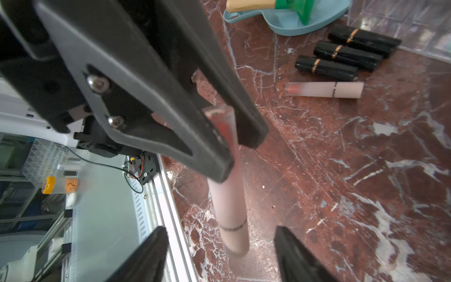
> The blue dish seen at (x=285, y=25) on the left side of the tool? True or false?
False.
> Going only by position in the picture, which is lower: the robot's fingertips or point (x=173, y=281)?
Point (x=173, y=281).
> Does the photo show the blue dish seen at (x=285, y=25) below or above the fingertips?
Above.
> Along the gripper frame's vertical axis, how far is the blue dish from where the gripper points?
Up 0.136 metres.
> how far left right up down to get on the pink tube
Right 0.003 metres, then up 0.033 metres.
